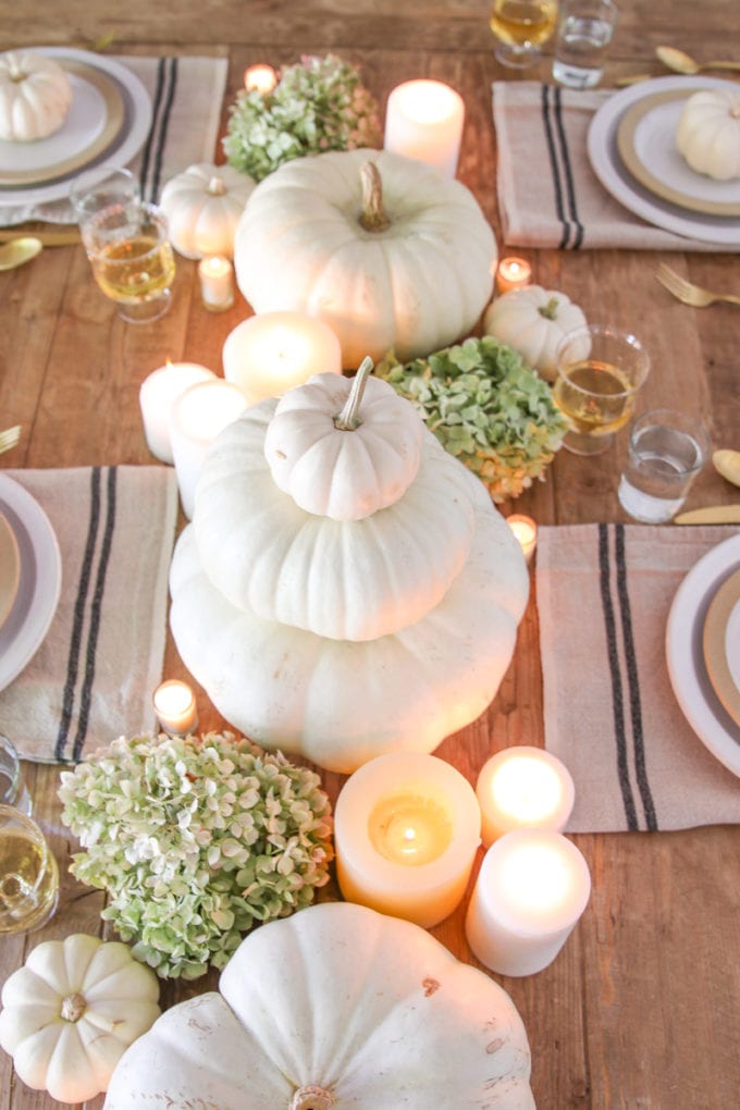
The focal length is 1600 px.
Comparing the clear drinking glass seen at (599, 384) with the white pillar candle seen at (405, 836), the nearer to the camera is the white pillar candle.
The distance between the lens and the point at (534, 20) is 6.2 feet.
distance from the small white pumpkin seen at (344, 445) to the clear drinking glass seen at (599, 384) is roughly 1.4 feet
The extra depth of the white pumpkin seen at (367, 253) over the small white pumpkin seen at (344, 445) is 1.0 feet.
